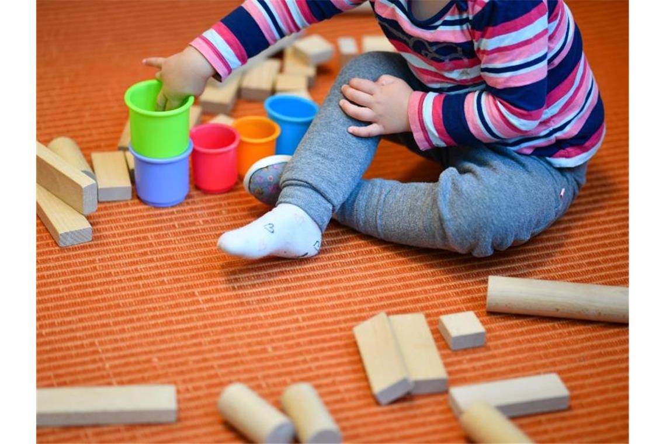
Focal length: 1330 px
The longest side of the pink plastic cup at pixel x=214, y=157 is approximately 0.1 m.
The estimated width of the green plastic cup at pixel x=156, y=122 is 0.1 m.
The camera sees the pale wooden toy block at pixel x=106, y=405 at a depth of 1.4 m.
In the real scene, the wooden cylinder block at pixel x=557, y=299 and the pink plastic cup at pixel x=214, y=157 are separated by 0.5 m, point to point.
